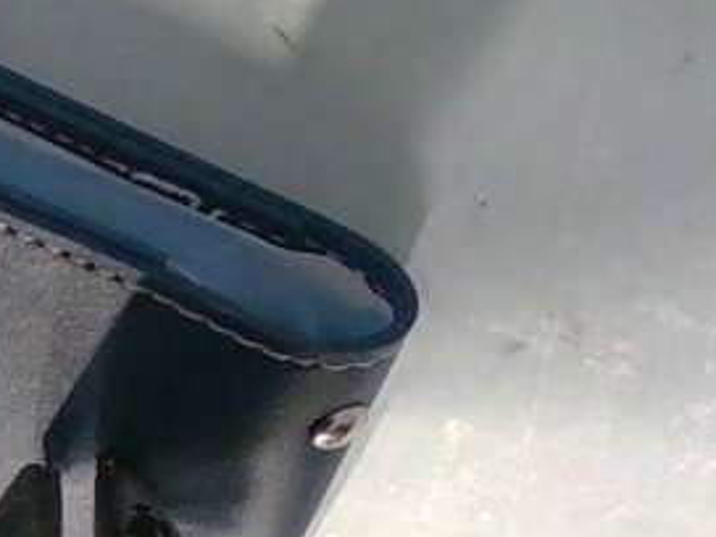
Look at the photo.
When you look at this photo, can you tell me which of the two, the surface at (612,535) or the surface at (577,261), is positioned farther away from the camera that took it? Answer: surface at (612,535)
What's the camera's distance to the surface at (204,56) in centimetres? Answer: 10.9
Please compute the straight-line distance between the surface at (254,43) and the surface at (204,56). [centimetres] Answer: 0.6
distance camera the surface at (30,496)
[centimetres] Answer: 12.3
